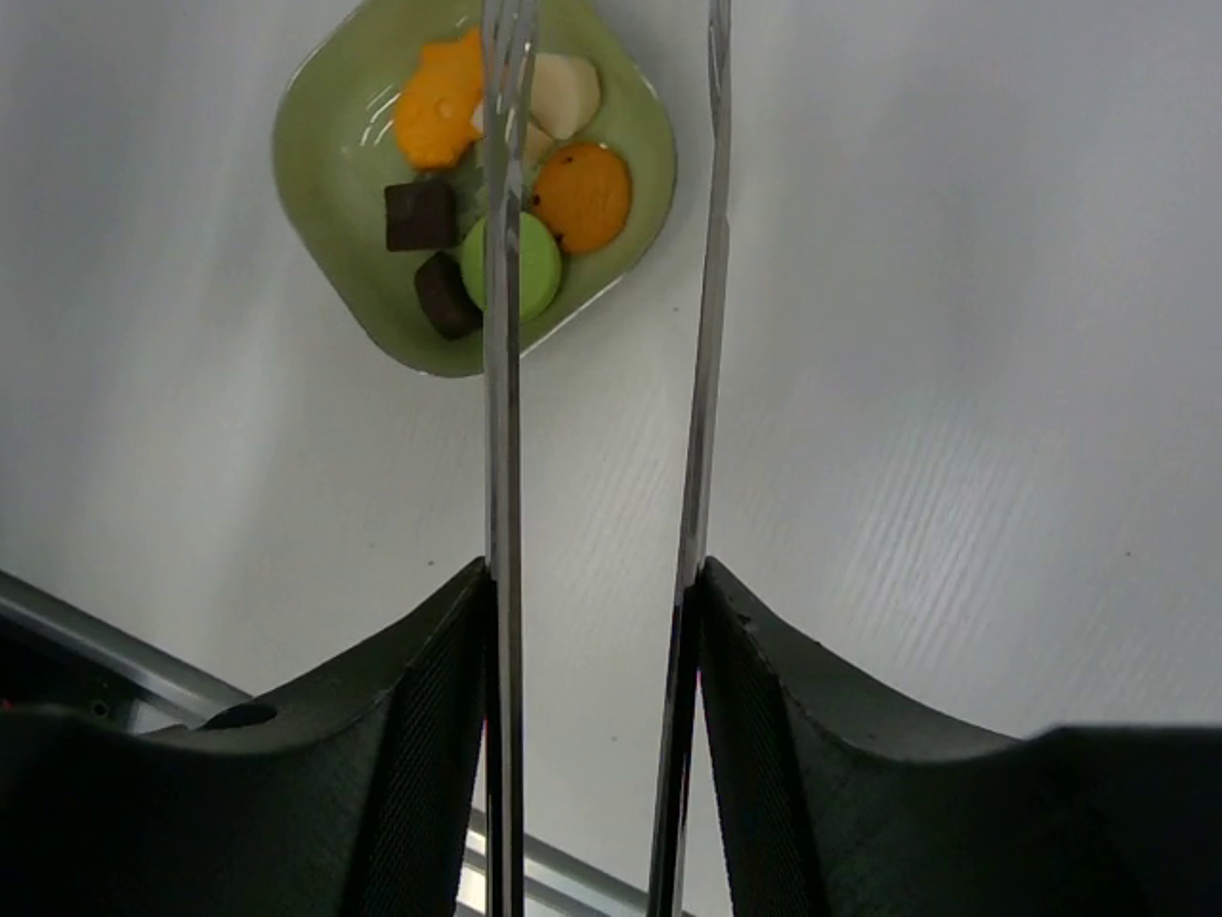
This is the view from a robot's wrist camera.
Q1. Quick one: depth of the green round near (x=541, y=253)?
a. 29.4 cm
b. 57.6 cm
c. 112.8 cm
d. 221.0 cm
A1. a

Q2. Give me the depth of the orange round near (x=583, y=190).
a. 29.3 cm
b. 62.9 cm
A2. a

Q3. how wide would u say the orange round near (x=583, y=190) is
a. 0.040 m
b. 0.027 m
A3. a

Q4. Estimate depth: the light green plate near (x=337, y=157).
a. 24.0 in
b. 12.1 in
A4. b

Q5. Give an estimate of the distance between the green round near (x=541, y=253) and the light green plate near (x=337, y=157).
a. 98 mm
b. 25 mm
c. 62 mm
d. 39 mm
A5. a

